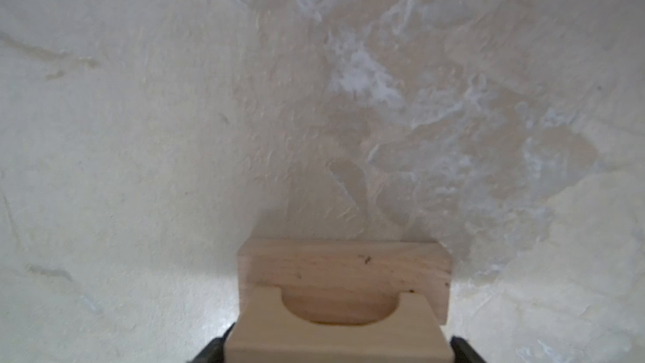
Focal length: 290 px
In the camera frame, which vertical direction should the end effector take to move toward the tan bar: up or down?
up

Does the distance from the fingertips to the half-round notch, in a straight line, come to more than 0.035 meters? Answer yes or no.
no

